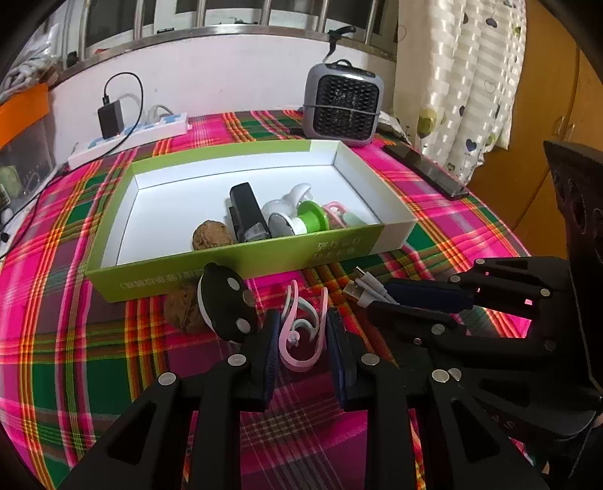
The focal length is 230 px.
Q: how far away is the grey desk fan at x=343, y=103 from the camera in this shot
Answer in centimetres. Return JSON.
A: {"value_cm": 28}
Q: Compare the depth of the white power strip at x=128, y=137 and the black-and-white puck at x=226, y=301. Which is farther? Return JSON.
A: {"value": "white power strip"}
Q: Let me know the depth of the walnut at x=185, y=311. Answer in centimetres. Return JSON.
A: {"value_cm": 11}
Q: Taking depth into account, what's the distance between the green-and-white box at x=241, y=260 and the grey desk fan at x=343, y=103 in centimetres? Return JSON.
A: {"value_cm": 29}
